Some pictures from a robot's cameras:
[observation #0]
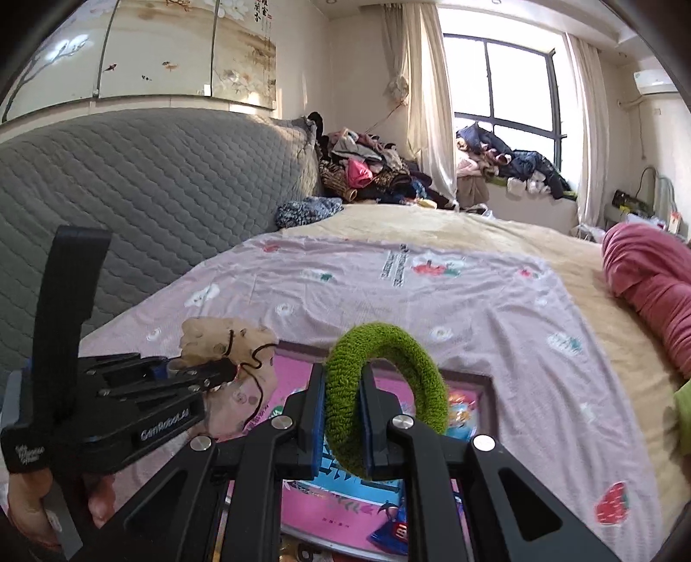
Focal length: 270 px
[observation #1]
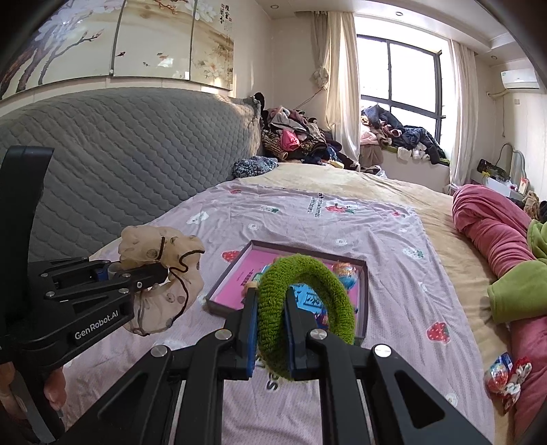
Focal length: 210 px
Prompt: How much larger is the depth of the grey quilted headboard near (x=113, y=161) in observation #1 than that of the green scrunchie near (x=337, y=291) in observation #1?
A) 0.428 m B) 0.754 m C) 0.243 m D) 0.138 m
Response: A

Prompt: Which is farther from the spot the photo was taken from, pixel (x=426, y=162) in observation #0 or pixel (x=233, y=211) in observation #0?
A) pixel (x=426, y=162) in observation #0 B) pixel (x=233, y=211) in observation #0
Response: A

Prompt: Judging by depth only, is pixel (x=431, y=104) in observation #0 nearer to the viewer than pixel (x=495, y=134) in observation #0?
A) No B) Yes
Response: B

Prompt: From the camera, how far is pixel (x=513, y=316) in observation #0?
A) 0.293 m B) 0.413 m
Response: B

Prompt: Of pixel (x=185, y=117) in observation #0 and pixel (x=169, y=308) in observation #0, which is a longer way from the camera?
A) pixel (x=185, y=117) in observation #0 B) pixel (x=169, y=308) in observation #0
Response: A

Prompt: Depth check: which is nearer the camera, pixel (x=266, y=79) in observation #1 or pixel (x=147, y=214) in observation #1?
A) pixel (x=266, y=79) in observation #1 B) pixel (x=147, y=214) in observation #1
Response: B

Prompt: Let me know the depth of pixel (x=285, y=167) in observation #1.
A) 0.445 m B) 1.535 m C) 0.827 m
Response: B

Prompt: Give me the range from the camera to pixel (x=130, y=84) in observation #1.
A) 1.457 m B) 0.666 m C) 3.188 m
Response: B

